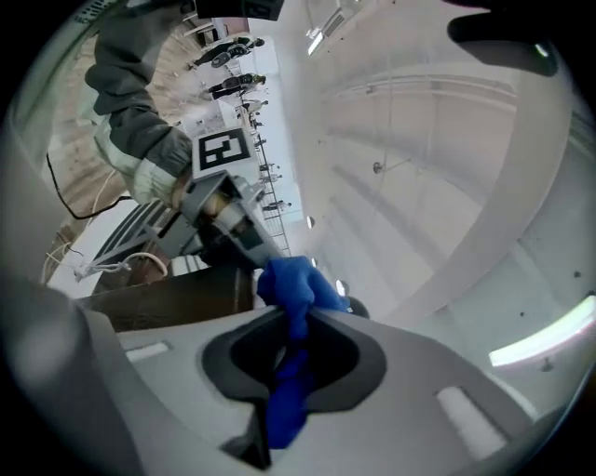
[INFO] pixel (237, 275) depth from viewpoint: 4.7 inches
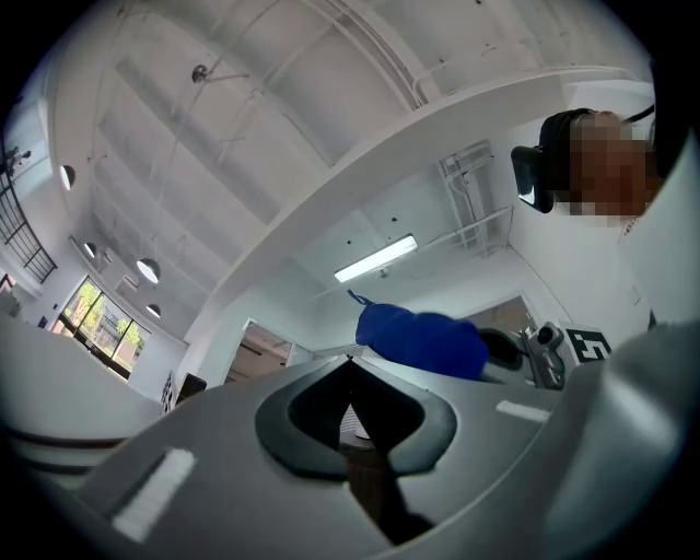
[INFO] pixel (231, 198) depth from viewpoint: 81.8 inches
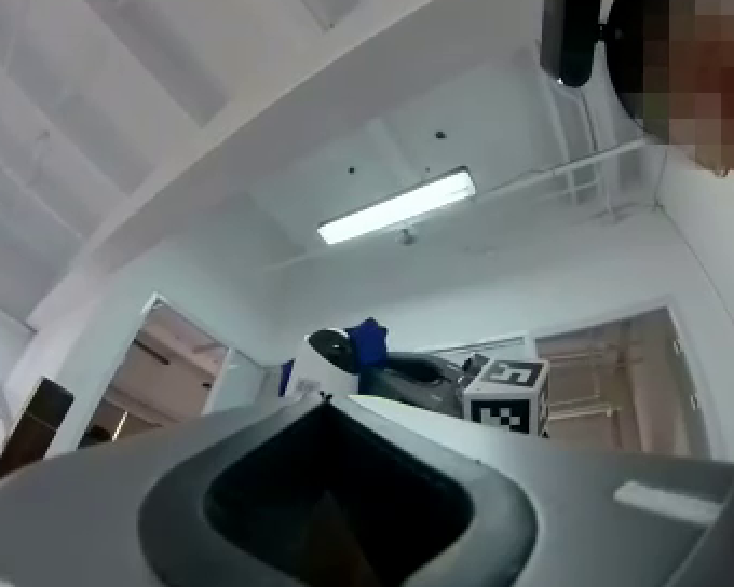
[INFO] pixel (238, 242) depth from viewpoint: 134.1 inches
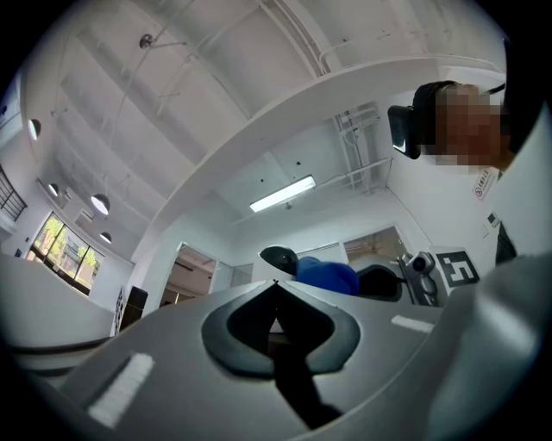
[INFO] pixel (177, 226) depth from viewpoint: 89.7 inches
